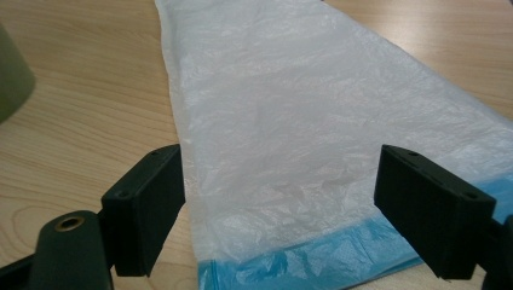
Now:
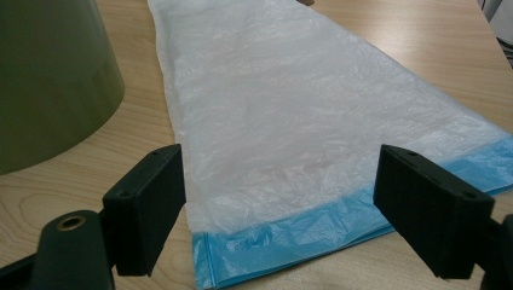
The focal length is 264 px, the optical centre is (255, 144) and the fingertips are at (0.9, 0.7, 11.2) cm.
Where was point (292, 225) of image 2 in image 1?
[309, 252]
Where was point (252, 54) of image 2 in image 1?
[263, 53]
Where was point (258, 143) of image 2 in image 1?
[270, 154]
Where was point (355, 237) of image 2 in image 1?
[381, 269]
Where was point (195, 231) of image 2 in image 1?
[201, 259]
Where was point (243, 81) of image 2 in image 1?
[254, 83]
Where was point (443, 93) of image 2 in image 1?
[478, 101]
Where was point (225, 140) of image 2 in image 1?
[234, 150]
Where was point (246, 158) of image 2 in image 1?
[257, 172]
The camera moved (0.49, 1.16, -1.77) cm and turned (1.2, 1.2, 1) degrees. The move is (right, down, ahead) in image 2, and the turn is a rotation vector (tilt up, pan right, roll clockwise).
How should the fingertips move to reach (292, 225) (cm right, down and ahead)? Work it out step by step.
Match in image 1: (309, 252)
Lens distortion: small
Corrected for the turn = (309, 252) rotated by (-1.2, -1.2, -1) degrees = (306, 257)
Shift in y = 257 − 225 = 32 px
Pixels from centre = 257 − 144 = 113 px
Depth = (focal length × move down − pixels from centre × move ahead) ÷ shift = (264 × 1.16 − 113 × (-1.77)) ÷ 32 = (306.24 − (-200.01)) ÷ 32 = 506.25 ÷ 32 = 15.8 cm
Right of the camera = (x − centre x) × depth ÷ focal length = (292 − 255) × 15.8 ÷ 264 = 2.2 cm
Down from the camera = (y − centre y) × depth ÷ focal length = (225 − 144) × 15.8 ÷ 264 = 4.8 cm
From the fingertips = (right, down, depth) − fingertips = (2.2, 4.8, 15.8) − (0.9, 0.7, 11.2) = (1.3, 4.1, 4.6) cm
Would the fingertips close on that exact spot? no
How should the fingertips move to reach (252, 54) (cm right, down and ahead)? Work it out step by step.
Match in image 1: (263, 53)
Lens distortion: small
Corrected for the turn = (263, 53) rotated by (-1.2, -1.2, -1) degrees = (256, 59)
Shift in y = 59 − 54 = 5 px, too small to triangulate
Estimated depth ≈ 29.8 cm
Right of the camera = (x − centre x) × depth ÷ focal length = (252 − 255) × 29.8 ÷ 264 = -0.3 cm
Down from the camera = (y − centre y) × depth ÷ focal length = (54 − 144) × 29.8 ÷ 264 = -10.2 cm
From the fingertips = (right, down, depth) − fingertips = (-0.3, -10.2, 29.8) − (0.9, 0.7, 11.2) = (-1.2, -10.9, 18.6) cm
Would the fingertips close on that exact spot? no
